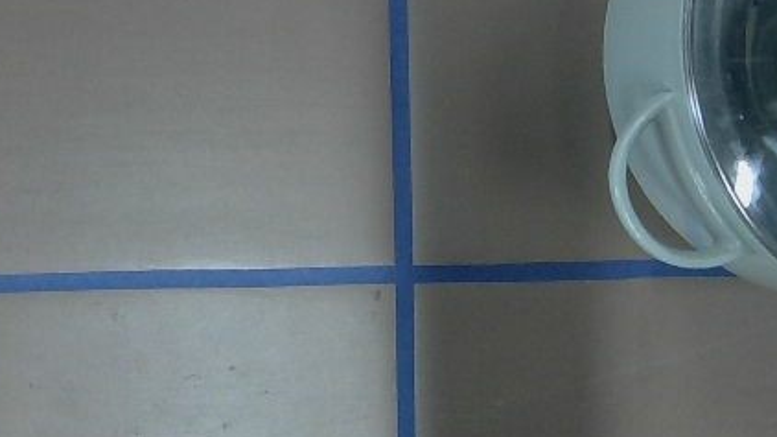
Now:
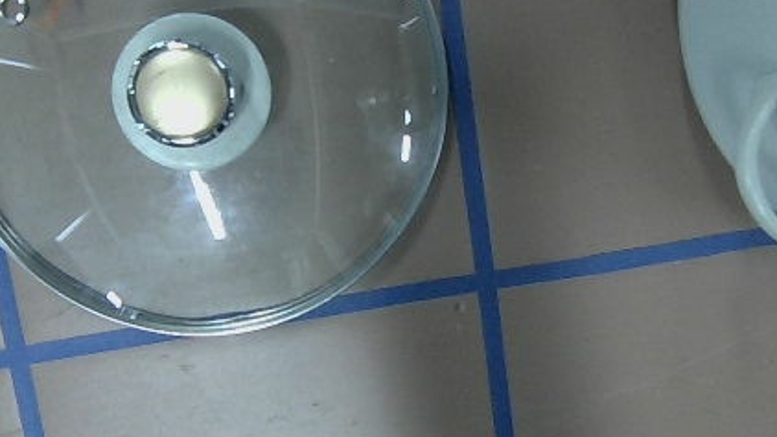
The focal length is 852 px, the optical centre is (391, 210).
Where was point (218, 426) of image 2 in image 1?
[139, 376]
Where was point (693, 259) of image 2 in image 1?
[605, 278]
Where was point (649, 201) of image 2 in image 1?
[567, 218]
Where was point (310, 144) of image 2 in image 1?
[255, 124]
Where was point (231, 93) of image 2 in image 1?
moved
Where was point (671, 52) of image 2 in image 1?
[602, 80]
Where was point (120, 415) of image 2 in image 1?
[51, 353]
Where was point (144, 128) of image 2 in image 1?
moved
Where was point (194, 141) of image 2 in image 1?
moved
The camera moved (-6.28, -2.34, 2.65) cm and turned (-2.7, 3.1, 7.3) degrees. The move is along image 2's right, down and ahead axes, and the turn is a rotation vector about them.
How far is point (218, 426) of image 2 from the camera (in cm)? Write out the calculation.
In image 1: (139, 376)
Lens distortion: small
Corrected for the turn = (139, 376) rotated by (2.7, -3.1, -7.3) degrees = (112, 371)
Disparity in x = 112 - 218 = -106 px
Pixels from centre = 112 - 391 = -279 px
Depth = (focal length * move right - pixels from centre * move ahead) / disparity = (852 * (-6.28) - (-279) * 2.65) / (-106) = (-5350.56 - (-739.35)) / (-106) = -4611.21 / (-106) = 43.5 cm
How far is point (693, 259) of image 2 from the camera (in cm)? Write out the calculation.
In image 1: (605, 278)
Lens distortion: small
Corrected for the turn = (605, 278) rotated by (2.7, -3.1, -7.3) degrees = (561, 213)
Disparity in x = 561 - 693 = -132 px
Pixels from centre = 561 - 391 = 170 px
Depth = (focal length * move right - pixels from centre * move ahead) / disparity = (852 * (-6.28) - 170 * 2.65) / (-132) = (-5350.56 - 450.5) / (-132) = -5801.06 / (-132) = 43.9 cm
